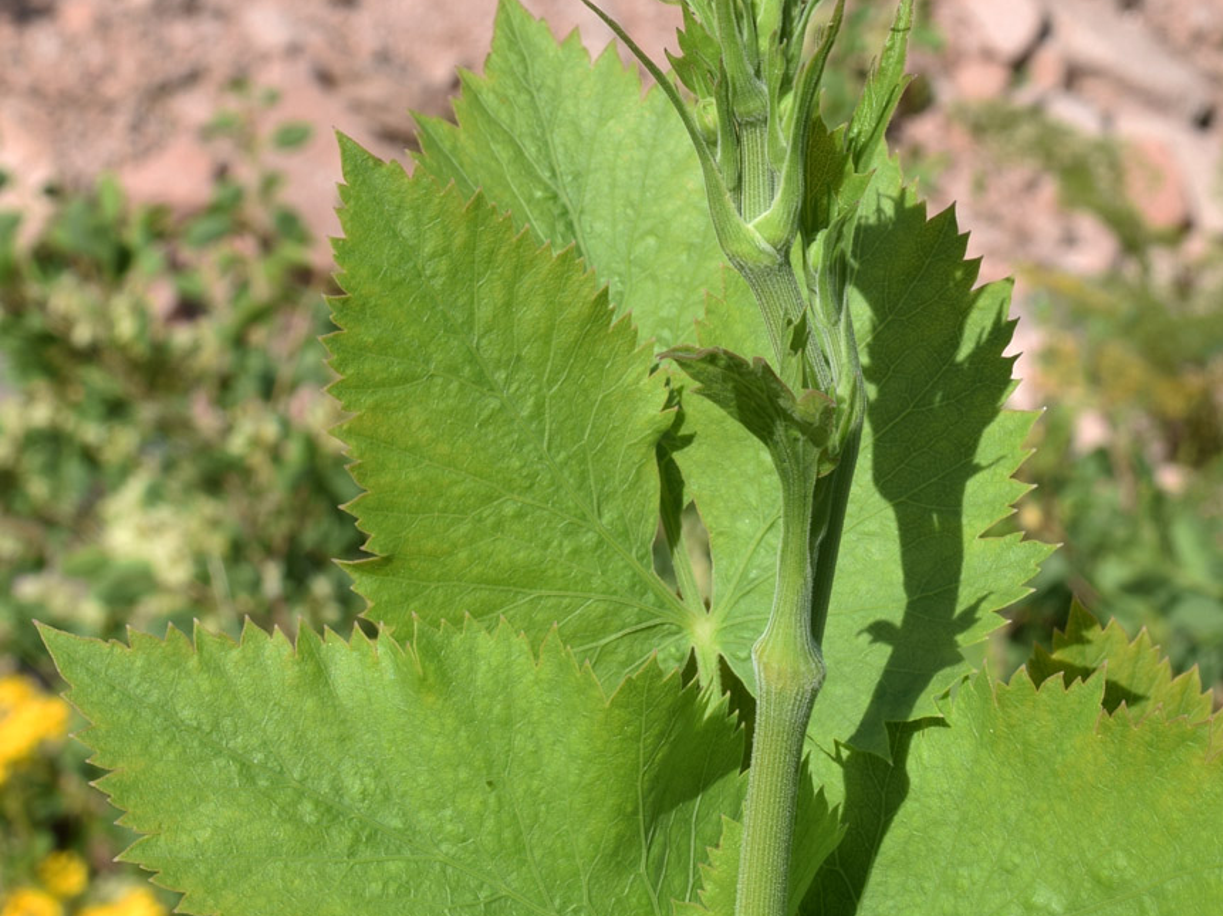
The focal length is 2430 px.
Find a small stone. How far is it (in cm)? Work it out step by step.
Position in the image: (1129, 56)
Endpoints: (1053, 10), (1210, 107)
Apparent size = √((1210 - 1053)² + (107 - 10)²) = 185 px
Physical size ≈ 10.8 cm
Depth = focal length × physical size / apparent size = 2430 × 10.8 / 185 = 141.9 cm
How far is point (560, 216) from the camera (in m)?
0.332
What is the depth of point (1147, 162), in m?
1.309
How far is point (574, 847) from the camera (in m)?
0.315
